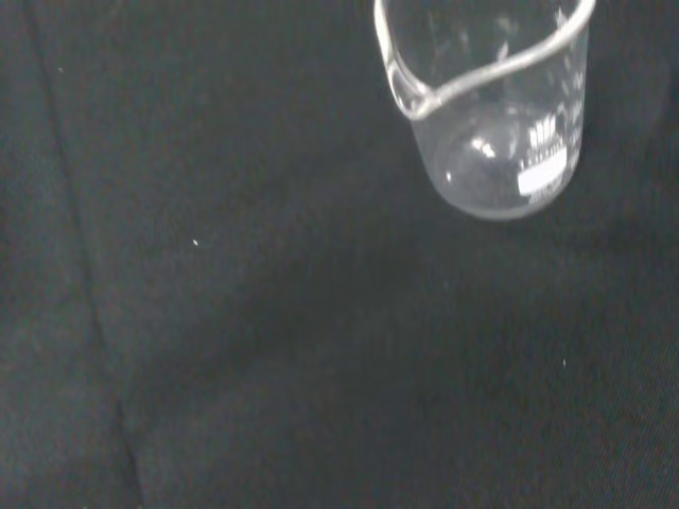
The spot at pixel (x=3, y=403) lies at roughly 23.7 cm from the camera.
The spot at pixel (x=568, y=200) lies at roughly 21.4 cm from the camera.
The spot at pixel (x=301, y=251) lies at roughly 23.2 cm from the camera.
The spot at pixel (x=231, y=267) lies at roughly 23.7 cm from the camera.
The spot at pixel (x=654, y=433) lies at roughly 17.7 cm from the camera.
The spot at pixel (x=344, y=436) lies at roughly 19.9 cm from the camera.
